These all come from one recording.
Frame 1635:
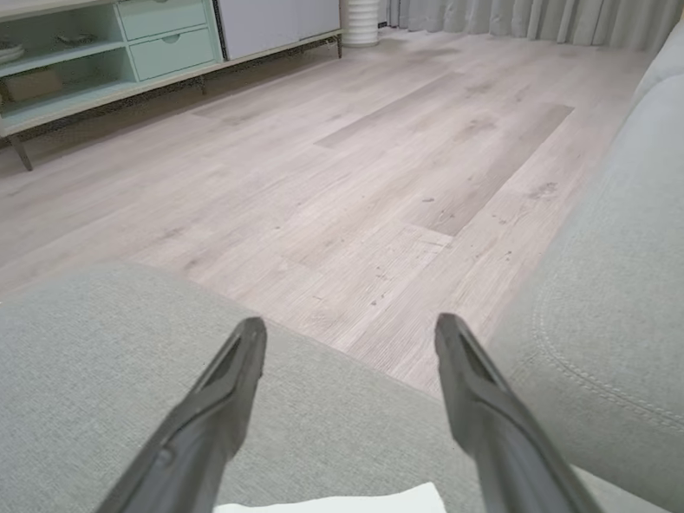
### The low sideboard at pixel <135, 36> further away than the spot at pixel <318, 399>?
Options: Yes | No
Yes

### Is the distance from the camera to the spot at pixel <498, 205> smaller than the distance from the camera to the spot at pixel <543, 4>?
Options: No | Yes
Yes

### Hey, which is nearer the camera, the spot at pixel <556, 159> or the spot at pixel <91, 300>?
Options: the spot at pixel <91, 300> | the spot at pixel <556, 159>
the spot at pixel <91, 300>

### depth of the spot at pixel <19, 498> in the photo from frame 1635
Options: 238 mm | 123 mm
238 mm

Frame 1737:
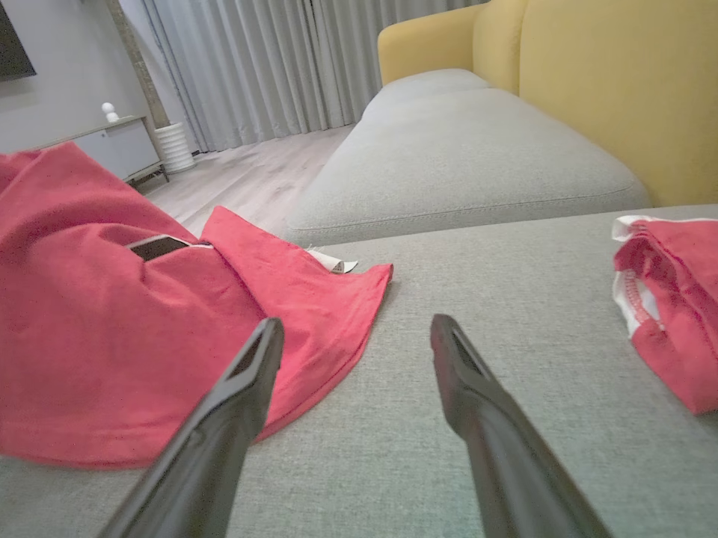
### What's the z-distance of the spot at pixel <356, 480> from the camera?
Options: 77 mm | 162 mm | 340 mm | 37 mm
162 mm

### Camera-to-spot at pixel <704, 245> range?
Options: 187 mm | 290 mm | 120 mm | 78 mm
187 mm

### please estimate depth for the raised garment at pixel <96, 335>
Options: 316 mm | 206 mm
206 mm

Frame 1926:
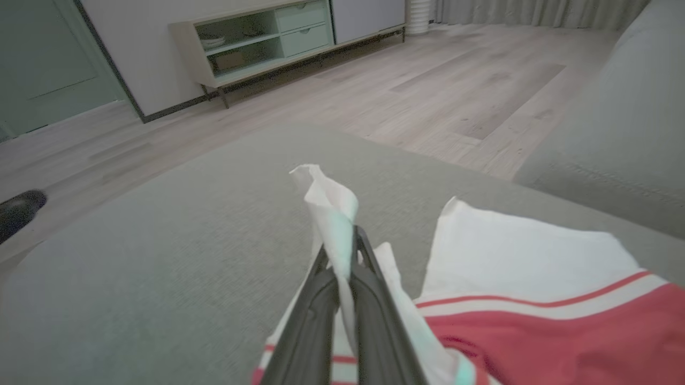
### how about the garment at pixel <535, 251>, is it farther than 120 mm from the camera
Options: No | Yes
Yes

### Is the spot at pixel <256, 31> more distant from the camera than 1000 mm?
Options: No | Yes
Yes

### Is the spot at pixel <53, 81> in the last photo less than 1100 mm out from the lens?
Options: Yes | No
No

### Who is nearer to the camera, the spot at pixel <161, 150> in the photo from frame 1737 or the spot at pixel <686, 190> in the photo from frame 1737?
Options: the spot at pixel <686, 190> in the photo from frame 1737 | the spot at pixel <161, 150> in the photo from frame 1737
the spot at pixel <686, 190> in the photo from frame 1737

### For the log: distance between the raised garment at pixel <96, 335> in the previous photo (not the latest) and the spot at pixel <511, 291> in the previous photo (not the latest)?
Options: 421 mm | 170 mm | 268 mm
268 mm

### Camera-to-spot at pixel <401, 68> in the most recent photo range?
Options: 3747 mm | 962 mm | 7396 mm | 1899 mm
1899 mm

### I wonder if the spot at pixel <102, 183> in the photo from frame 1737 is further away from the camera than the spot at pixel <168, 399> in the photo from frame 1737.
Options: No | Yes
Yes

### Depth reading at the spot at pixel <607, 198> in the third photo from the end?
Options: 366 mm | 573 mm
573 mm

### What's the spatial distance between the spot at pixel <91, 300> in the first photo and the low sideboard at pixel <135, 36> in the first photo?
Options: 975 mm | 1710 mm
1710 mm

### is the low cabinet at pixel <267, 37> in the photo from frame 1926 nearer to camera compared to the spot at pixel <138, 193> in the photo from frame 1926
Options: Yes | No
No

